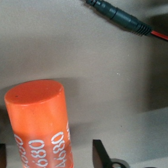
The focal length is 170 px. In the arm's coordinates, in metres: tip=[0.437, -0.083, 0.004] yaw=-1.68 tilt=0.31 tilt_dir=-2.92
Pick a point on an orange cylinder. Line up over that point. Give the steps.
Orange cylinder: pixel (40, 132)
Going straight down, the gripper lands at: (49, 145)
Gap right in the picture: about -0.006 m
Gap up in the picture: about 0.038 m
Picture right, in the arm's axes = (cos(yaw), sin(yaw)) = (cos(-1.68), sin(-1.68)) = (-0.109, -0.994)
Picture up, in the arm's axes = (-sin(yaw), cos(yaw)) = (0.994, -0.109)
Move = gap right * picture right + gap up * picture up = -0.006 * (-0.109, -0.994) + 0.038 * (0.994, -0.109) = (0.038, 0.002) m
Target = tip + move = (0.437, -0.083) + (0.038, 0.002) = (0.475, -0.081) m
Distance to move = sqrt(0.038^2 + 0.002^2) = 0.038 m
Lined up to begin with (within 0.02 m)? 0.038 >= 0.02, so no
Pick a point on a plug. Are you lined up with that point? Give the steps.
Plug: pixel (121, 16)
Going straight down, the gripper lands at: (49, 145)
Gap right in the picture: about 0.063 m
Gap up in the picture: about 0.114 m
Picture right, in the arm's axes = (cos(yaw), sin(yaw)) = (cos(-1.68), sin(-1.68)) = (-0.109, -0.994)
Picture up, in the arm's axes = (-sin(yaw), cos(yaw)) = (0.994, -0.109)
Move = gap right * picture right + gap up * picture up = 0.063 * (-0.109, -0.994) + 0.114 * (0.994, -0.109) = (0.106, -0.075) m
Target = tip + move = (0.437, -0.083) + (0.106, -0.075) = (0.543, -0.158) m
Distance to move = sqrt(0.106^2 + (-0.075)^2) = 0.130 m
Lined up (within 0.02 m)? 0.130 >= 0.02, so no
